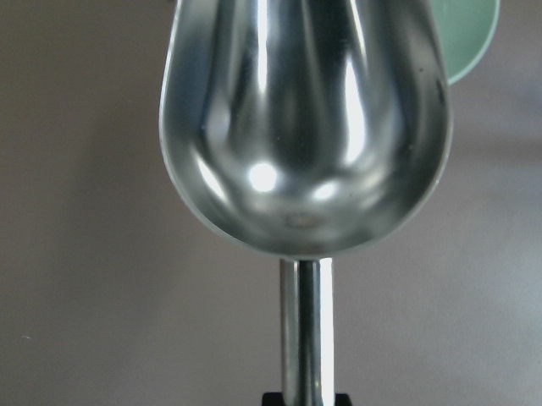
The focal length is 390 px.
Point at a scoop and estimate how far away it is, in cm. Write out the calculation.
Pixel: (306, 112)
Opposite edges: (185, 203), (420, 203)
Size in the image = 420 - 185 = 235 px
Real size ≈ 7.6 cm
Depth = focal length × real size / size in the image = 390 × 7.6 / 235 = 12.6 cm
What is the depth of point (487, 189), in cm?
38.7
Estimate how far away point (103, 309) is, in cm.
34.0
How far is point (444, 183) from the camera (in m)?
0.38
